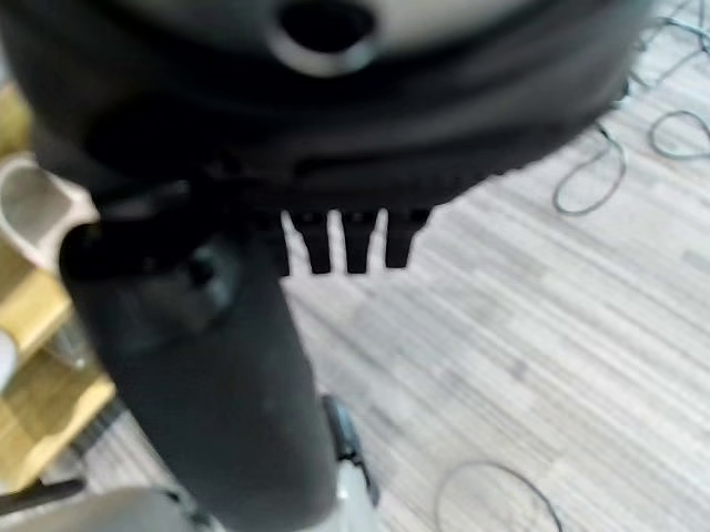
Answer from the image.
> In this image, is point (198, 399) over 3 inches away from the camera?
no
> How far is point (631, 75) beyond point (369, 164) as seen from the camera, in inches?
23.9
> Check whether point (568, 60) lies at a greater depth than point (251, 440).
no
> depth of point (243, 426)
(Unit: inches)
2.6
> What's the distance to point (318, 462) from the camera position, in inches?
3.2
